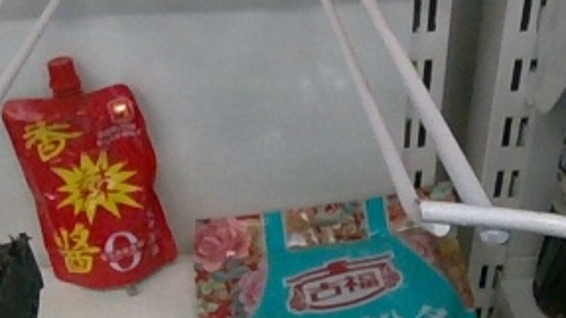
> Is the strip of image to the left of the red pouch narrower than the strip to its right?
Yes
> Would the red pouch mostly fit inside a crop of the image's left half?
Yes
